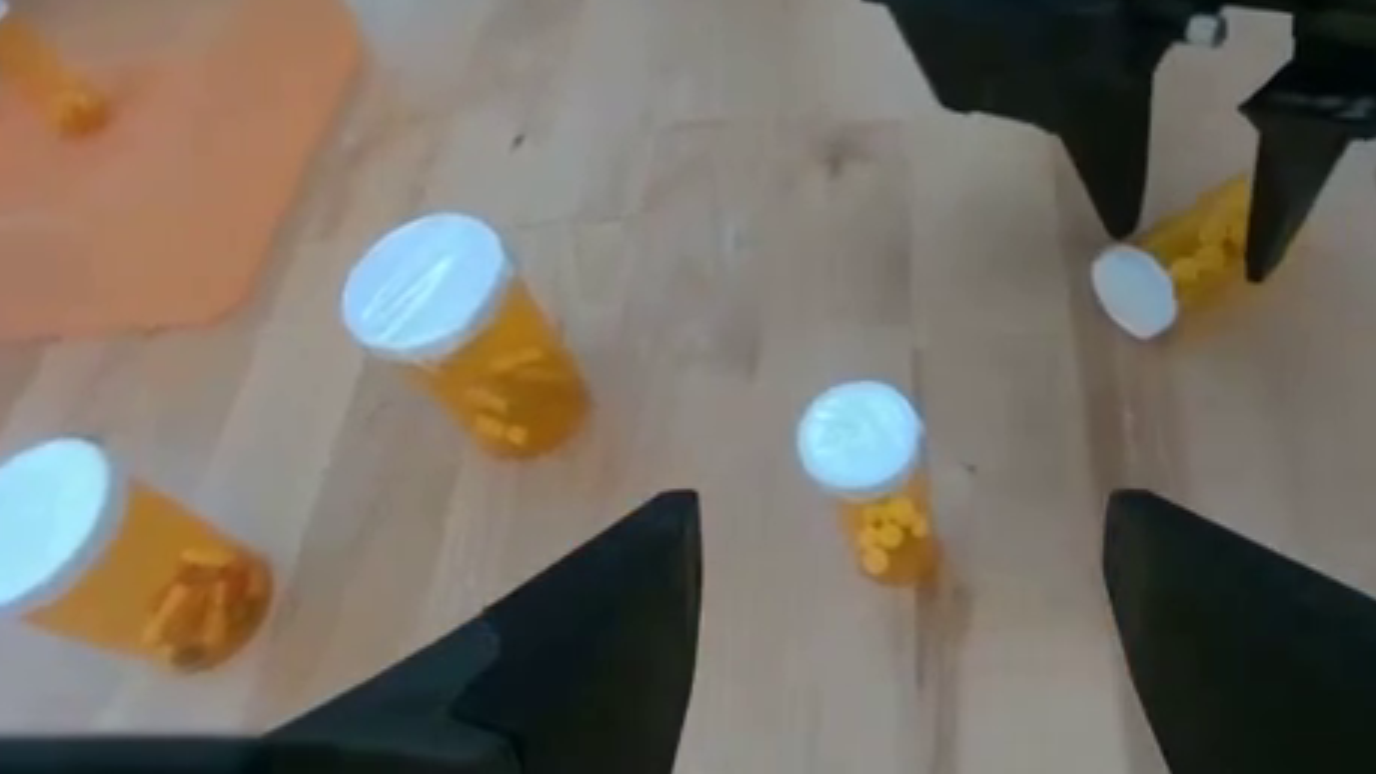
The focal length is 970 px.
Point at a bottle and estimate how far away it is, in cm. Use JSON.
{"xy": [442, 313], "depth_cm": 24.4}
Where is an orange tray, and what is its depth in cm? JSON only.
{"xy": [103, 235], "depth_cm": 31.2}
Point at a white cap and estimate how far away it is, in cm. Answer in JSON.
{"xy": [37, 520], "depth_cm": 23.2}
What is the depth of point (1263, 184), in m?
0.238
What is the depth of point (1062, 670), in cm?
23.1
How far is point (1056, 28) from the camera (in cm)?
17.8
